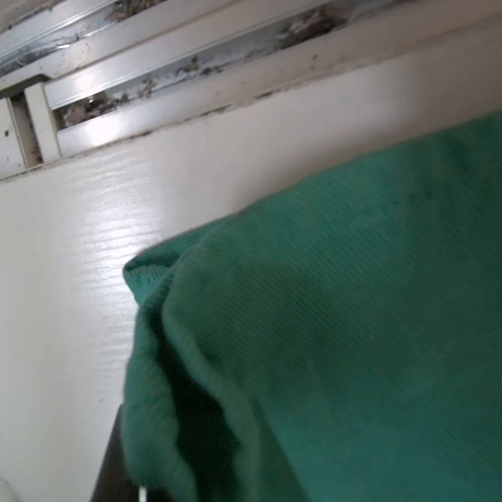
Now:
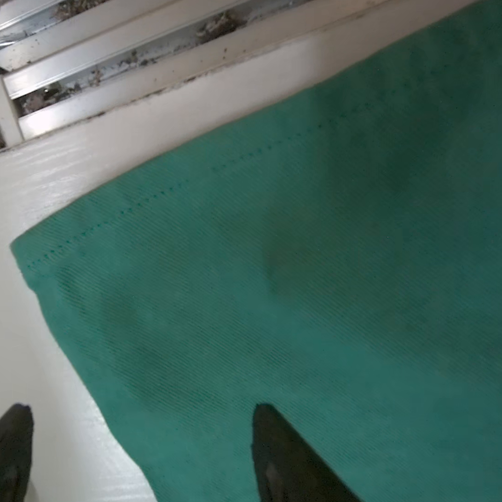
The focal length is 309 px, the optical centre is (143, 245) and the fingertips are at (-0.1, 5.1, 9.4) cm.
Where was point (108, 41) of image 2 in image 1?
[165, 45]
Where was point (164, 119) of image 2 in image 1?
[225, 145]
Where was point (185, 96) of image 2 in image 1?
[255, 117]
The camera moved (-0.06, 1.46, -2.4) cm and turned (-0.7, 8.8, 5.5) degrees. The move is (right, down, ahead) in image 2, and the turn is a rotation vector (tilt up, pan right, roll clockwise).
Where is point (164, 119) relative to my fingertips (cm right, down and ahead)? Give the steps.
In image 1: (225, 145)
Lens distortion: small, but non-square pixels can throw off triangulation
Depth by eye ≈ 12.4 cm
Right of the camera ≈ 0.8 cm
Down from the camera ≈ -4.7 cm
Offset = (right, down, depth) - fingertips = (0.8, -4.7, 12.4) - (-0.1, 5.1, 9.4) = (0.9, -9.8, 3.0) cm
Between the fingers? no
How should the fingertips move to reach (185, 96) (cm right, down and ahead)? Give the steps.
In image 1: (255, 117)
Lens distortion: small, but non-square pixels can throw off triangulation
Depth by eye ≈ 12.1 cm
Right of the camera ≈ 1.6 cm
Down from the camera ≈ -5.5 cm
Offset = (right, down, depth) - fingertips = (1.6, -5.5, 12.1) - (-0.1, 5.1, 9.4) = (1.7, -10.6, 2.7) cm
Between the fingers? no
